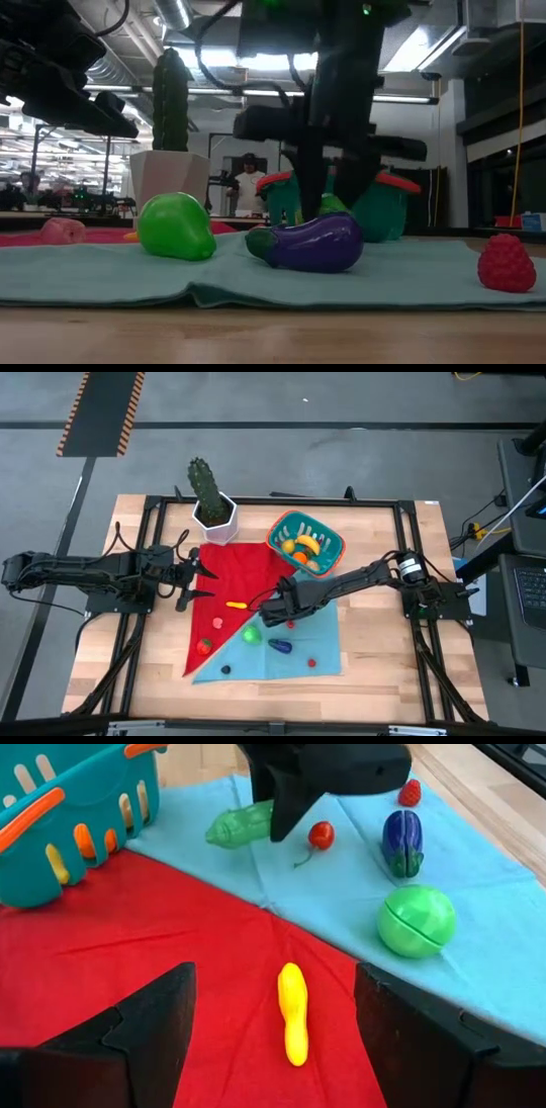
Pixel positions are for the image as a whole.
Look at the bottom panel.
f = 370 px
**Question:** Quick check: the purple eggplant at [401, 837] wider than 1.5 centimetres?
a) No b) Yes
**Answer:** b

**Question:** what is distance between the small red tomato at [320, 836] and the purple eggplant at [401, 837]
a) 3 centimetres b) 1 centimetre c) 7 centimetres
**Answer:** c

